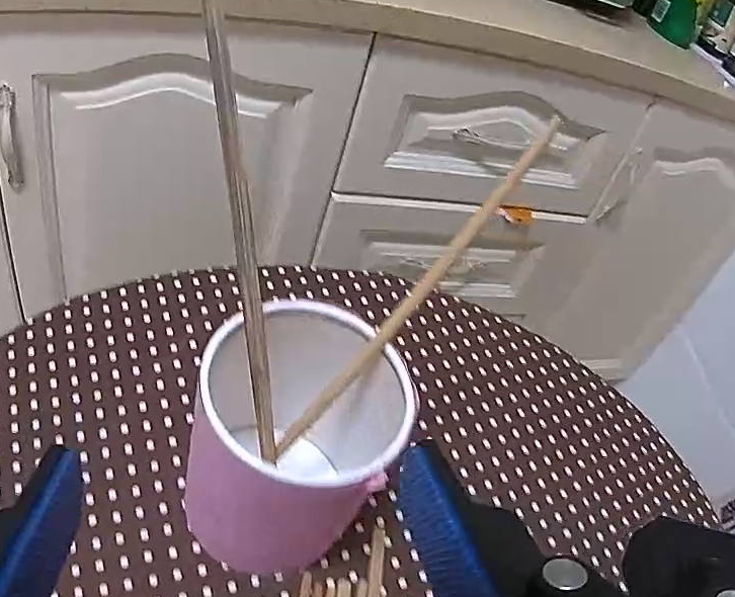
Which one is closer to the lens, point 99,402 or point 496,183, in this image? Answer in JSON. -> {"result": "point 99,402"}
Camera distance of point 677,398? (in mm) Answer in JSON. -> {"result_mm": 1204}
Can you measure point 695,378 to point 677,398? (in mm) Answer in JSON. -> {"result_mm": 64}
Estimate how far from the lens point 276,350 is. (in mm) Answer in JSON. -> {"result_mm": 258}
